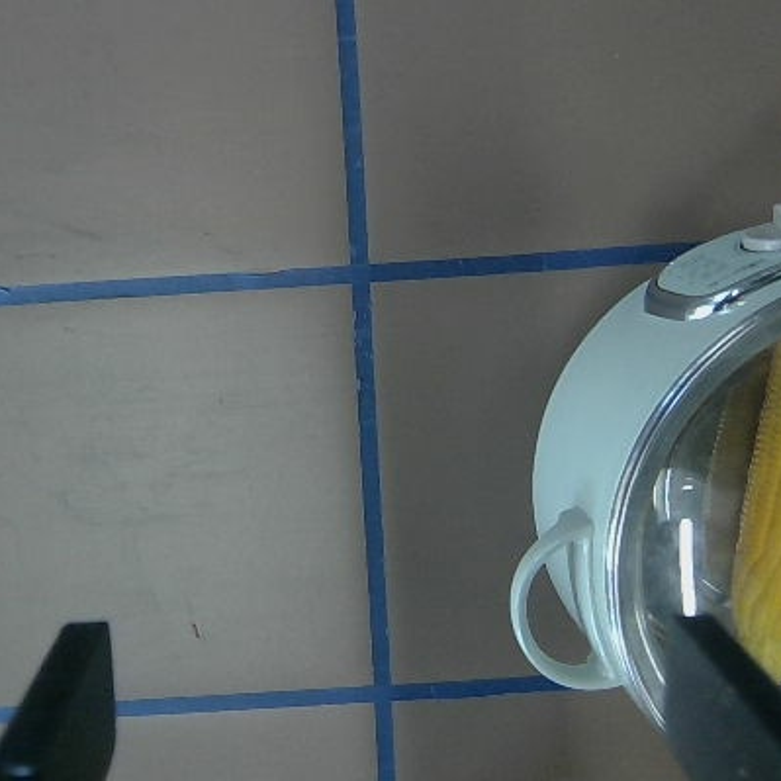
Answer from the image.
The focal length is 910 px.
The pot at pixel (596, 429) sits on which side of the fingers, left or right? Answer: Right
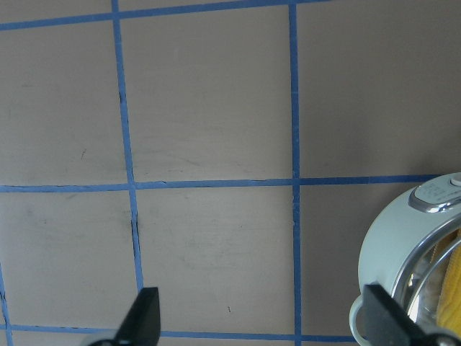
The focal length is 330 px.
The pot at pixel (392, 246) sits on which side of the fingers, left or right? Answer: Right
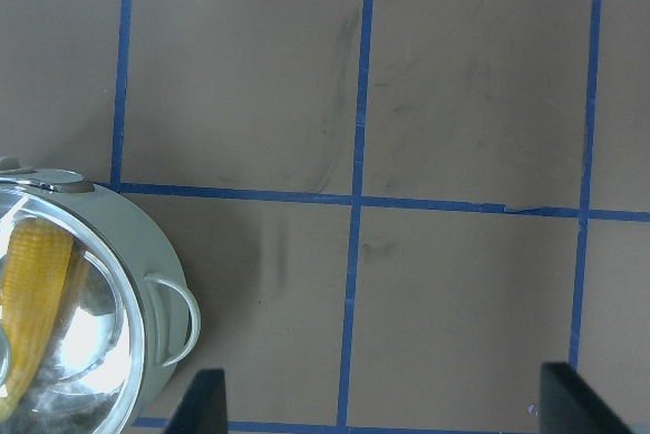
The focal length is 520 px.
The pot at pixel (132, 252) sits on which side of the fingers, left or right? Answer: Left
